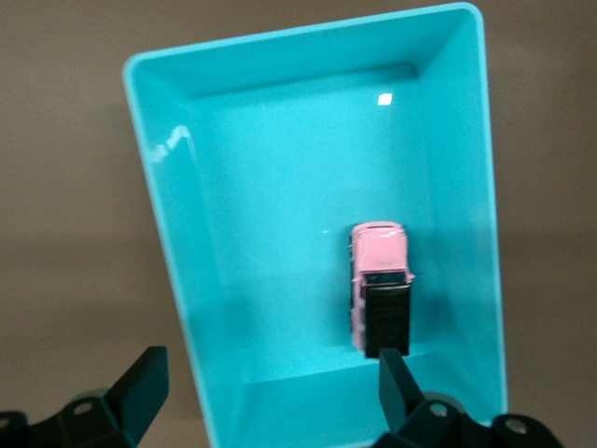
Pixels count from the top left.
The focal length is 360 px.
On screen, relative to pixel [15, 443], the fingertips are higher.
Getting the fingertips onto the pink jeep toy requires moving 6.7cm right, 1.0cm up and 9.4cm forward.
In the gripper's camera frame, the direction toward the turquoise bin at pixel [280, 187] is up.
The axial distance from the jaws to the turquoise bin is 15.7cm.
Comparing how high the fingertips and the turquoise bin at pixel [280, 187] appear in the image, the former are lower.
